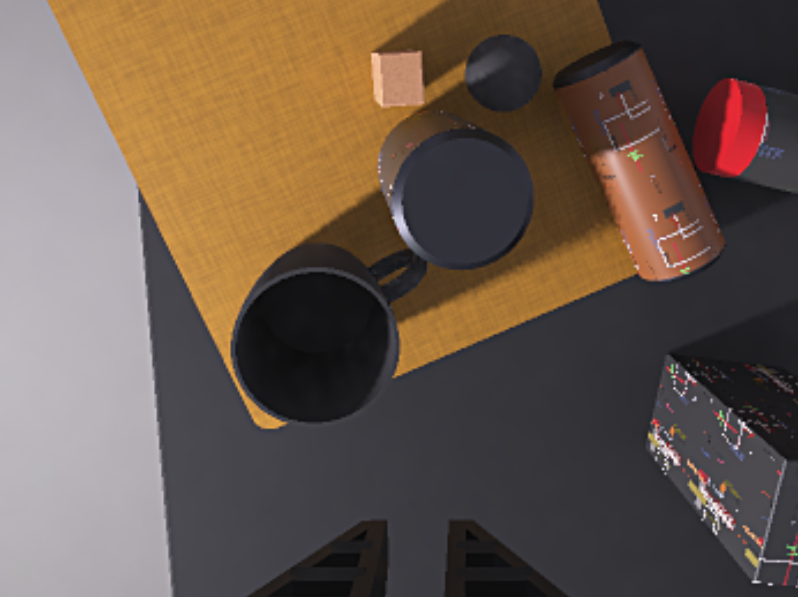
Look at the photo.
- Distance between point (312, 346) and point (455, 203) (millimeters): 173
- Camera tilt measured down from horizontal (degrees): 73
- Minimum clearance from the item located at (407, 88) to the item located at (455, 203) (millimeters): 10
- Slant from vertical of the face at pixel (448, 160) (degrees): 90
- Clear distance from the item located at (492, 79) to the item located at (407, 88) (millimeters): 28
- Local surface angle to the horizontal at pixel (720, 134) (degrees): 90
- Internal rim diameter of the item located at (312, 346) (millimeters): 79
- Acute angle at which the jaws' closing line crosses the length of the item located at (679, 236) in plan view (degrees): 64
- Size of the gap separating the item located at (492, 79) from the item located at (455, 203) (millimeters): 11
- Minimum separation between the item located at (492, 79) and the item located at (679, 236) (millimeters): 7
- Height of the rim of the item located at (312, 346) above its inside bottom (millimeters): 85
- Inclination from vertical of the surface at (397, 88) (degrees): 90
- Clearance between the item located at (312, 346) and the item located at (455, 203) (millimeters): 9
